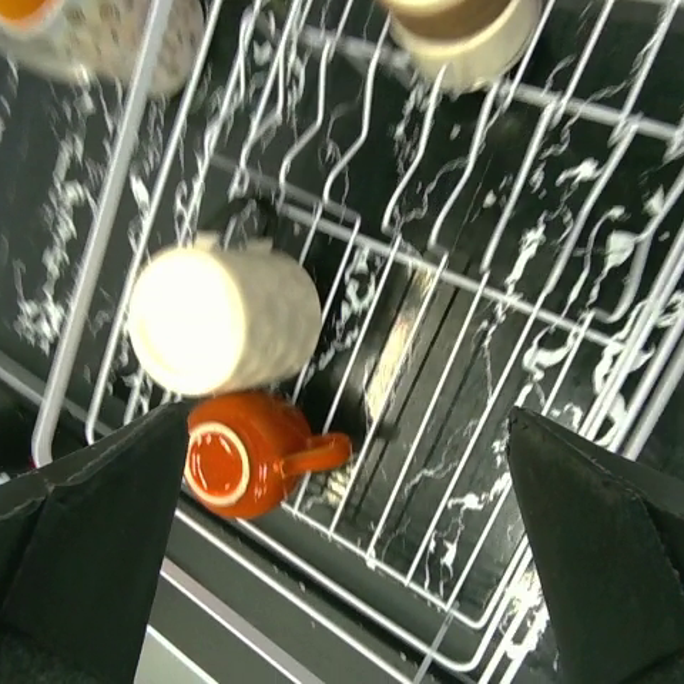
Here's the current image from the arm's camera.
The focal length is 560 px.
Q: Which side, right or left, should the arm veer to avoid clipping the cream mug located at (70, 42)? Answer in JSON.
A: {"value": "right"}
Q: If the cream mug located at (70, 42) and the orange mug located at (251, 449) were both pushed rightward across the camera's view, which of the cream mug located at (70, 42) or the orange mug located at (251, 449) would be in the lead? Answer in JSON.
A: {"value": "the orange mug"}
